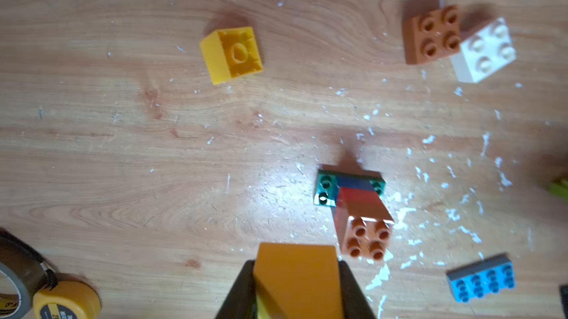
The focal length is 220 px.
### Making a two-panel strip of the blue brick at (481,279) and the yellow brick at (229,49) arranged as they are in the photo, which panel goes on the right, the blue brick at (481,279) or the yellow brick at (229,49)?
the blue brick

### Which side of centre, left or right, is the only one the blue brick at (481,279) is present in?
right

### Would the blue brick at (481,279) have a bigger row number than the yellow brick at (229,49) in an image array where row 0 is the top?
yes

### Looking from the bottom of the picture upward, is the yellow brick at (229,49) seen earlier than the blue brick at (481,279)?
no

